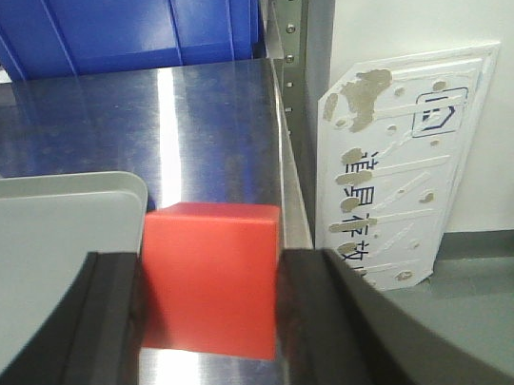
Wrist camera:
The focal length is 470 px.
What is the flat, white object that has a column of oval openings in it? A white panel with cut-outs
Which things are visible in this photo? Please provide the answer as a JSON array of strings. ["red block", "dark gripper fingers", "light grey surface with a rounded corner", "white panel with oval openings", "dark glossy surface", "blue panels", "metal strip with holes"]
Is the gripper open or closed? Closed around an object
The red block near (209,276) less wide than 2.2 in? Yes
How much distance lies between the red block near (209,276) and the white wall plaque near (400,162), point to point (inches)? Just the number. 37.0
